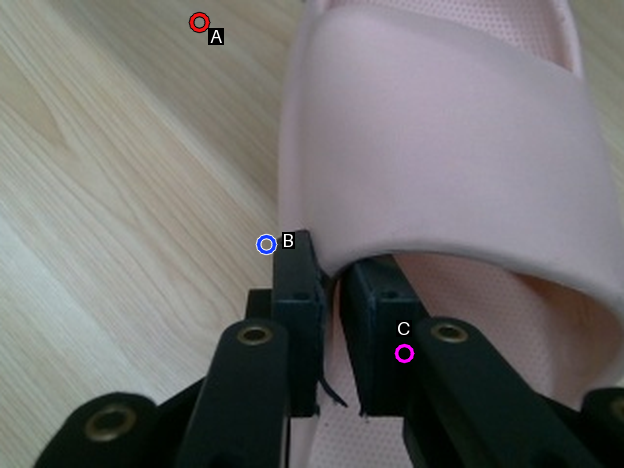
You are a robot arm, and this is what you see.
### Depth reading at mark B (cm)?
approx. 18.0 centimetres

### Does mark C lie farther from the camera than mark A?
no

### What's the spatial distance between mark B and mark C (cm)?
approx. 11.0 centimetres

